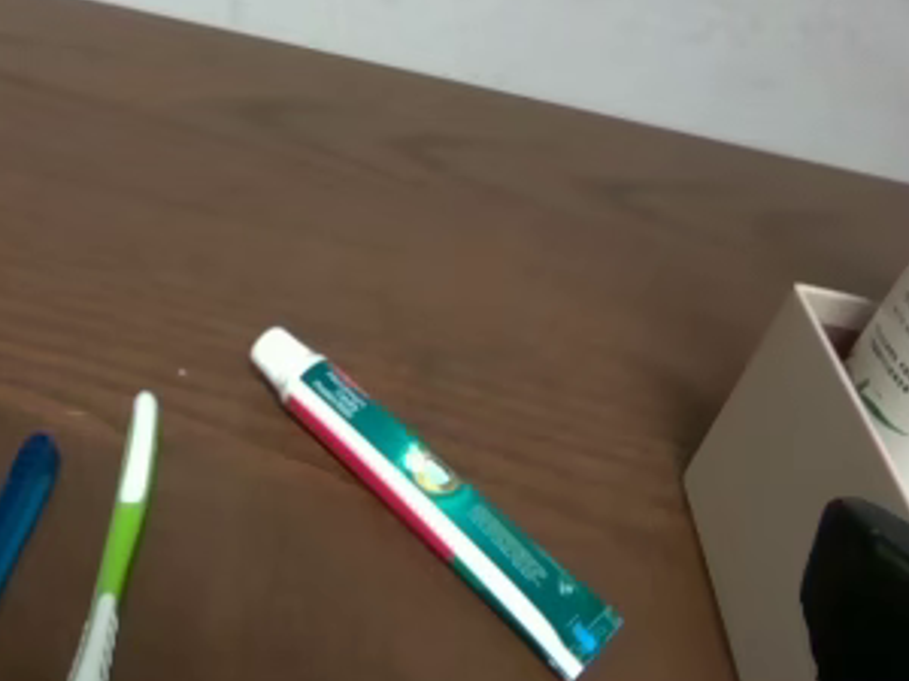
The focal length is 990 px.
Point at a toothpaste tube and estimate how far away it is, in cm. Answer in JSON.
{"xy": [546, 603], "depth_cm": 28.6}
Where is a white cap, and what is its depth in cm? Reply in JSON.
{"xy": [280, 355], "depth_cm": 34.2}
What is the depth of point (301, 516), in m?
0.31
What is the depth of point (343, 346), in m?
0.38
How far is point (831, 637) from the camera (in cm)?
8.1
